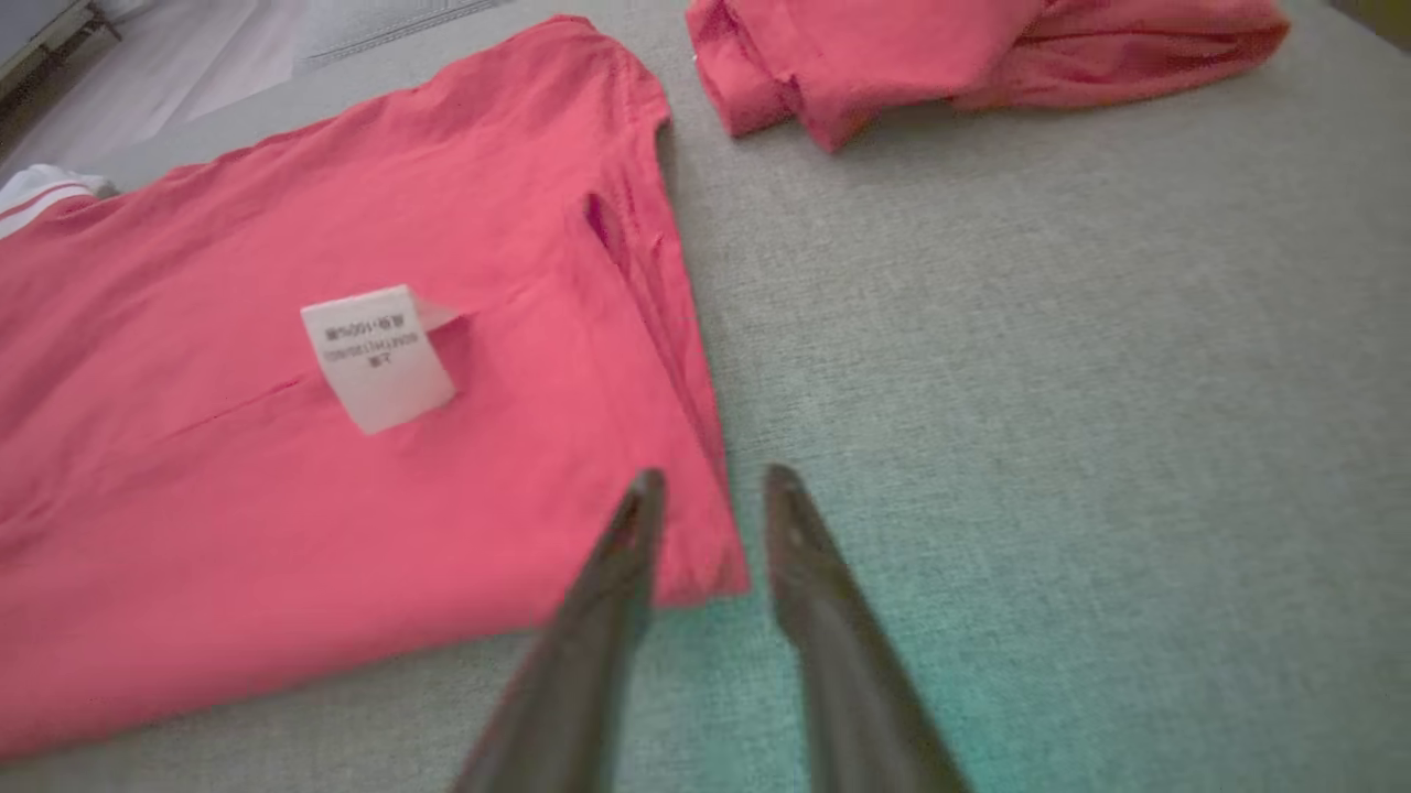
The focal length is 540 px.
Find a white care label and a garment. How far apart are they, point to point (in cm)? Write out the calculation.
White care label: at (379, 361), depth: about 12.4 cm
Garment: at (825, 62), depth: about 16.9 cm
Difference across the image: about 15.1 cm
Depth difference = 16.9 - 12.4 = 4.5 cm
Distance = sqrt(difference across the image^2 + depth difference^2) = sqrt(15.1^2 + 4.5^2) = 15.8 cm
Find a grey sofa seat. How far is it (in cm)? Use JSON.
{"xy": [1055, 317], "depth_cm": 13.8}
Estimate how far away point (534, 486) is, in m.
0.126
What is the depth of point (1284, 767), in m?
0.092
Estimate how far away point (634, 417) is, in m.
0.126
